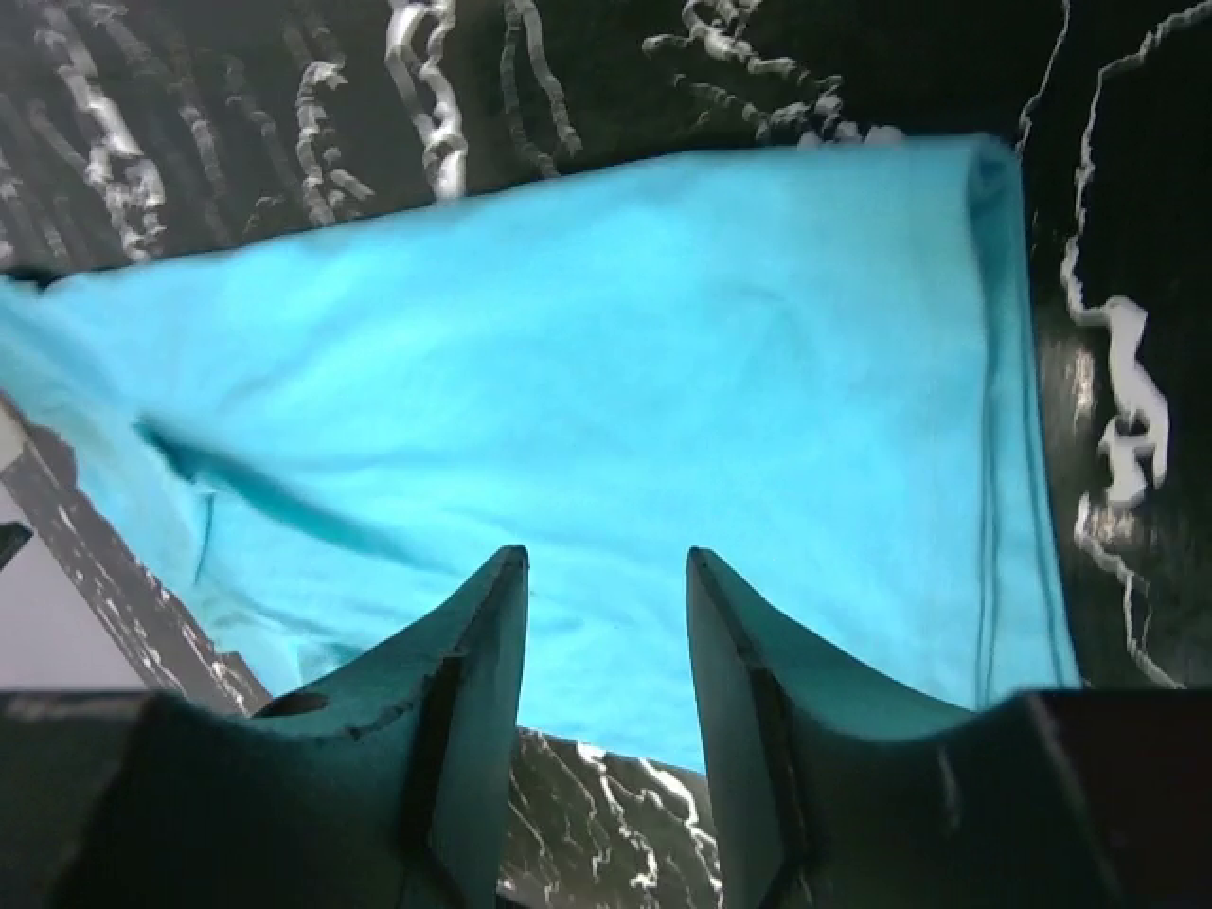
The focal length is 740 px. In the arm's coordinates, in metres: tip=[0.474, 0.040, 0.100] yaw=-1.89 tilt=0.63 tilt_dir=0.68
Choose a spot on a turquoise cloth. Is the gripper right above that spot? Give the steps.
Turquoise cloth: pixel (750, 355)
Going straight down, the gripper lands at: (772, 386)
Offset right in the image ≈ -0.008 m
Offset up in the image ≈ 0.008 m
Image right, in the arm's axes = (cos(yaw), sin(yaw)) = (cos(-1.89), sin(-1.89)) = (-0.314, -0.949)
Image up, in the arm's axes = (-sin(yaw), cos(yaw)) = (0.949, -0.314)
Move = offset right × image right + offset up × image up = -0.008 × (-0.314, -0.949) + 0.008 × (0.949, -0.314) = (0.010, 0.005) m
New position = tip + move = (0.474, 0.040) + (0.010, 0.005) = (0.484, 0.045) m
Distance to move = √(0.010² + 0.005²) = 0.011 m
Lined up (within 0.02 m)? 0.011 < 0.02, so yes
